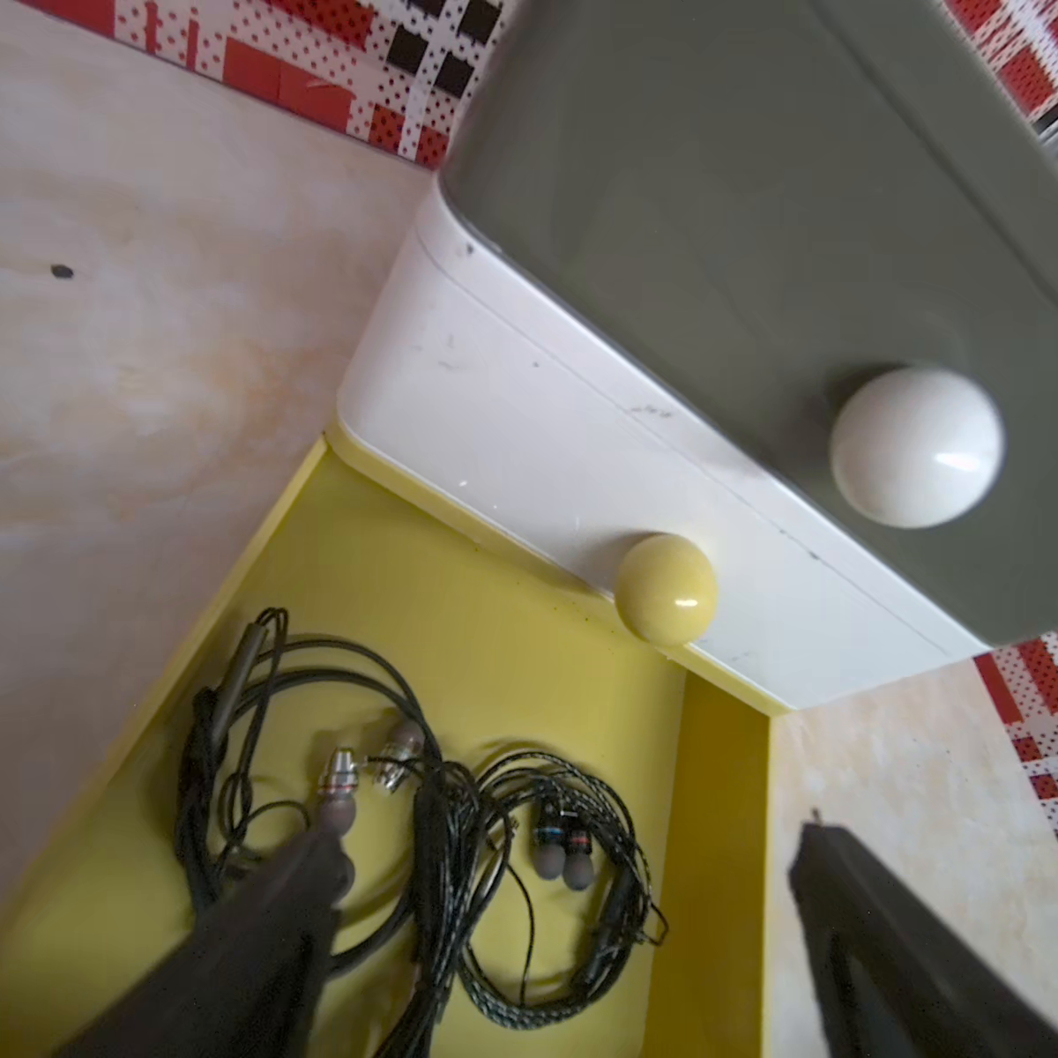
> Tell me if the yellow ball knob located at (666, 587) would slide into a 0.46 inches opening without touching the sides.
no
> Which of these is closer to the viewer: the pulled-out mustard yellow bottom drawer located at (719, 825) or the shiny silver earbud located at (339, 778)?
shiny silver earbud
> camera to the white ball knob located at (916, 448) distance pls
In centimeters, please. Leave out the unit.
11
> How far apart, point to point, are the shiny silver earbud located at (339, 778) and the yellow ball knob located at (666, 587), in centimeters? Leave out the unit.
12
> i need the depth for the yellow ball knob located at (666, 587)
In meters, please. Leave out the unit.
0.16
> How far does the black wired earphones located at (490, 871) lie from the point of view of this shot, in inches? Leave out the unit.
8
